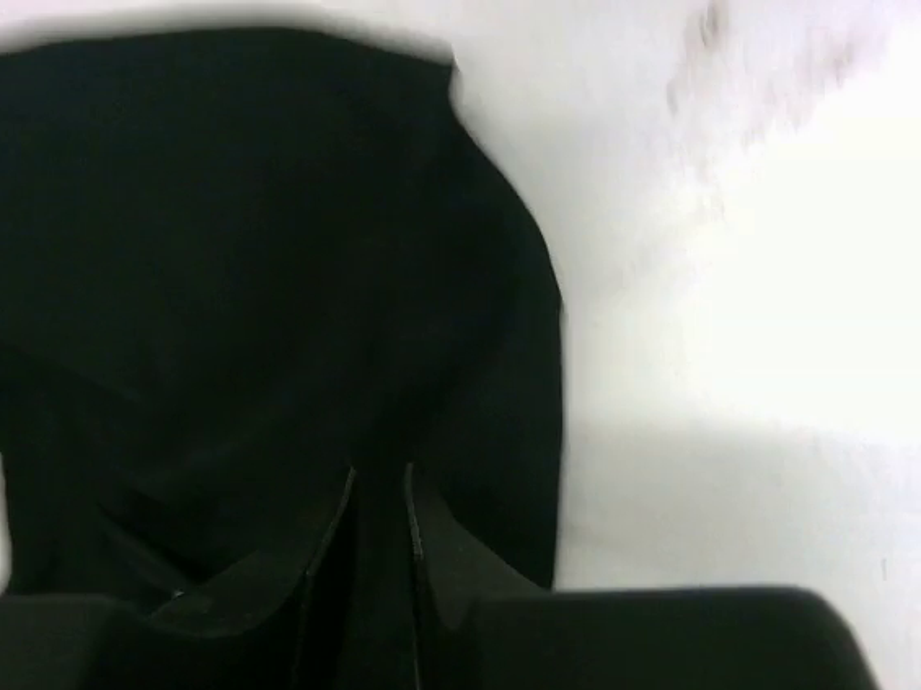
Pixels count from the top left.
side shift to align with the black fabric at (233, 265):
left: 0.05 meters
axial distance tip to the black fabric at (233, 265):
0.09 meters
